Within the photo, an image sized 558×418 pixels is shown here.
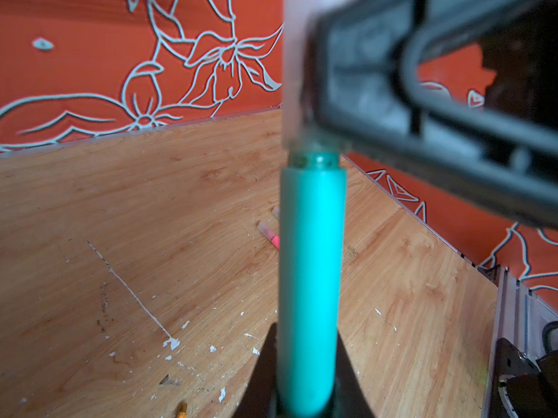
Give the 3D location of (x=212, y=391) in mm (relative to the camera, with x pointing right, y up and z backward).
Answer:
(-70, -186, -269)

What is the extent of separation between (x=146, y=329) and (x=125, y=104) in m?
0.39

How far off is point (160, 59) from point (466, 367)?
0.73 meters

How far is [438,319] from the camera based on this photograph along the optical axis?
0.40 metres

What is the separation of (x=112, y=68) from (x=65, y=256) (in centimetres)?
30.0

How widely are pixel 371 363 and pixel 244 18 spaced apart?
2.140 ft

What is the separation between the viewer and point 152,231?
14.40 inches

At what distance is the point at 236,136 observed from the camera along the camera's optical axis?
57.2 cm

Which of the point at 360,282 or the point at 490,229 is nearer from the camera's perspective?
the point at 360,282

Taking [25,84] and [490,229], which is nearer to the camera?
[25,84]

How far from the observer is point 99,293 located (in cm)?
30.1

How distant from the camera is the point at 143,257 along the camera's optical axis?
339 millimetres

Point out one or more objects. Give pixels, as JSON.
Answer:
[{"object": "teal pen", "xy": [308, 275]}]

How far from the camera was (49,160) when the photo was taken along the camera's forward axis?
0.40 m

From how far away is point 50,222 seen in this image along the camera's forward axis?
0.34 meters

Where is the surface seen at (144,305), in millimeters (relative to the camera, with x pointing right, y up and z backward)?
(-161, -110, -304)

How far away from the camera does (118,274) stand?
318 mm

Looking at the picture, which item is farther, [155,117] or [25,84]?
[155,117]
